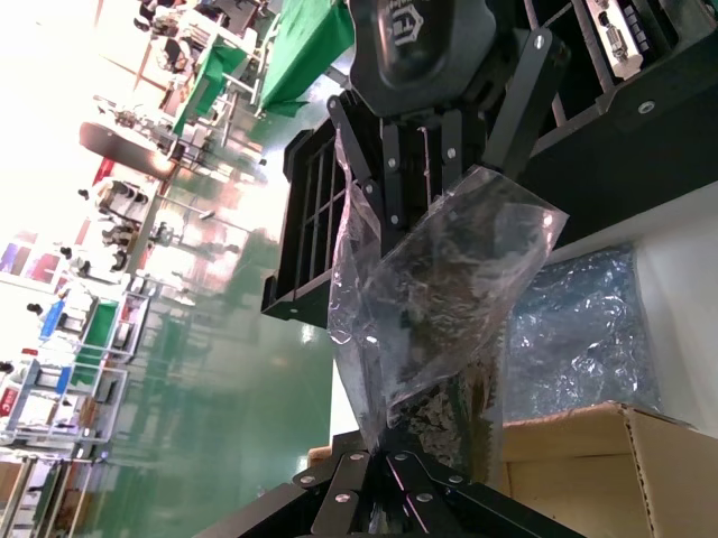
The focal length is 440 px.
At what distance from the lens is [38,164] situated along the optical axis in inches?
242.76

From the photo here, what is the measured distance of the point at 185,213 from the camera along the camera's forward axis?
254.37 inches

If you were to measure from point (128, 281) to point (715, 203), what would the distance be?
7.07m

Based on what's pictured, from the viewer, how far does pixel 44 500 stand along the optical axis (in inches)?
202.21

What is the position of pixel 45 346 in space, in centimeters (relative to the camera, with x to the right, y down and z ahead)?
(-405.1, 104.5, 568.3)

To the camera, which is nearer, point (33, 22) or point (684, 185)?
point (684, 185)

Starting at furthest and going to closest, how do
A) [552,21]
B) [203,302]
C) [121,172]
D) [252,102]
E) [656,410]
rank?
[121,172]
[252,102]
[203,302]
[552,21]
[656,410]

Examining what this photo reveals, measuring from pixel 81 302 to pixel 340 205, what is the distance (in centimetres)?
654.5

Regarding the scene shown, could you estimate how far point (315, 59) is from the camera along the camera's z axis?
1654 mm

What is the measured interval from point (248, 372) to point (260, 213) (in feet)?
5.08

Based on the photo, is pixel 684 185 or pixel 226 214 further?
pixel 226 214

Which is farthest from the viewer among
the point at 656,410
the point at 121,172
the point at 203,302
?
the point at 121,172

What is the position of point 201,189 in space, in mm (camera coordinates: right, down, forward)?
(-2179, -1086, 6197)

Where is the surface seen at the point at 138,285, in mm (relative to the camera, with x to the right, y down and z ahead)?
(-3381, 286, 6815)

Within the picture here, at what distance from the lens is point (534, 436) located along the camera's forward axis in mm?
288

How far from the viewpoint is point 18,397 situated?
210.20 inches

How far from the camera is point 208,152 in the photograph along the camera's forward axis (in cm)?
645.5

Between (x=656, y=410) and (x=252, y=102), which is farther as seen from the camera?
(x=252, y=102)

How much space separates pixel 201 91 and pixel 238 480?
14.076 ft

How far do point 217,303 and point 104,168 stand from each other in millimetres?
3845

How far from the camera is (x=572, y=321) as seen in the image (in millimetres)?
429

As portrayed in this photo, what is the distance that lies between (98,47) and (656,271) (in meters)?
7.64

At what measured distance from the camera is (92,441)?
225.95 inches
